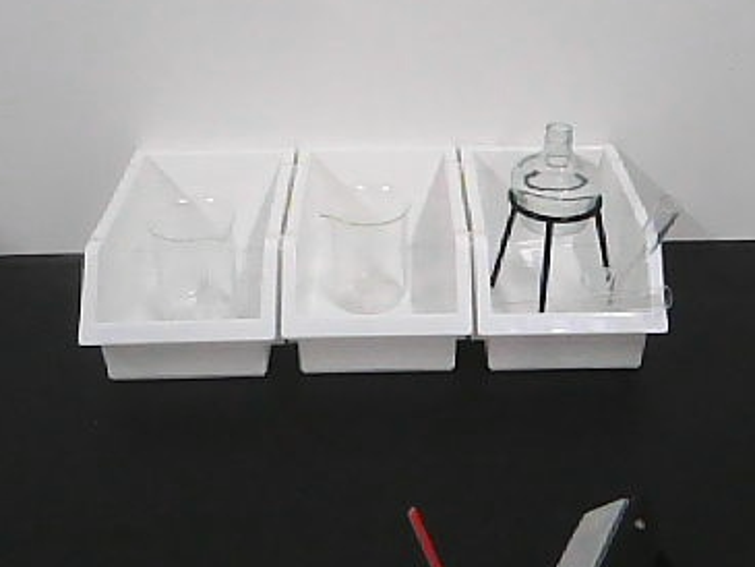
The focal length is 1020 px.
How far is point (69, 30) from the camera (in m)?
0.945
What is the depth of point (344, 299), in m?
0.947
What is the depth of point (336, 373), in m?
0.850
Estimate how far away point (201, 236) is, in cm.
100.5
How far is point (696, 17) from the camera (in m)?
0.957
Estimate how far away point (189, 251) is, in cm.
100.1
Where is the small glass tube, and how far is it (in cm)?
(652, 243), 83.6 cm
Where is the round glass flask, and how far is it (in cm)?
(559, 181), 89.2 cm
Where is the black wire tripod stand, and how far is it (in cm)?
(547, 239), 101.9 cm
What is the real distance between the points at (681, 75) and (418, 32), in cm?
25.6
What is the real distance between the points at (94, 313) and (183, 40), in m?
0.272
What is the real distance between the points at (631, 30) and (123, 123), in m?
0.493
